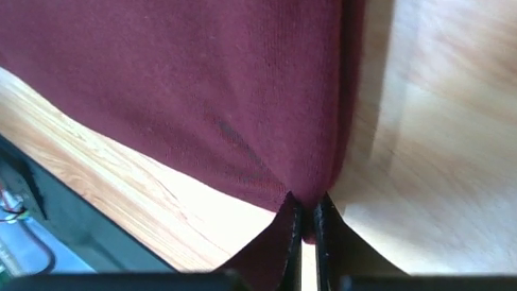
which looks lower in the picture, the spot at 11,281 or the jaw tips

The spot at 11,281.

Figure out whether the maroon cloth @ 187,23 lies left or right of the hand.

Left.

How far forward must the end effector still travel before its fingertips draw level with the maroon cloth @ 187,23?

3.6 centimeters.

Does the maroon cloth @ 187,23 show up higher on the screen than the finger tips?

Yes.

